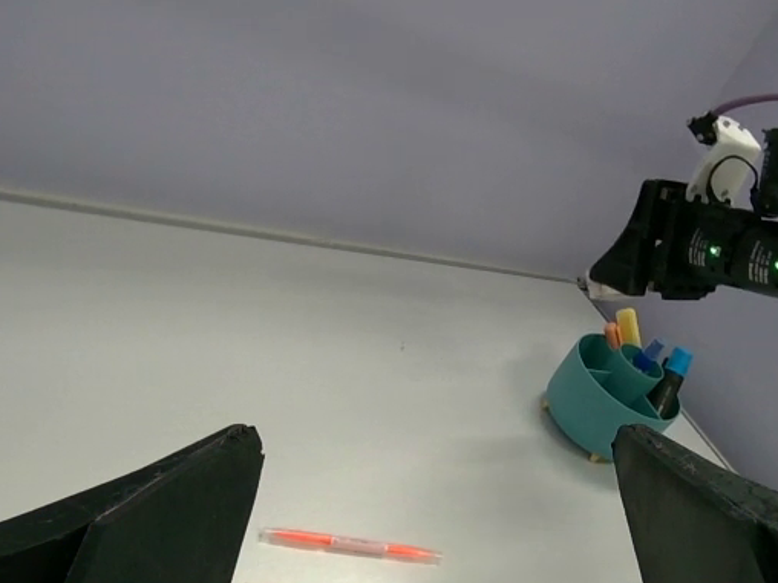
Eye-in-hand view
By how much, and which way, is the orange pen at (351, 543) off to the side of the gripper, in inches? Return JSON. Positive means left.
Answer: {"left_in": 3}
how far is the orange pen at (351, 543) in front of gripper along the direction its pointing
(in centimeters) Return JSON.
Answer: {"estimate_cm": 12}
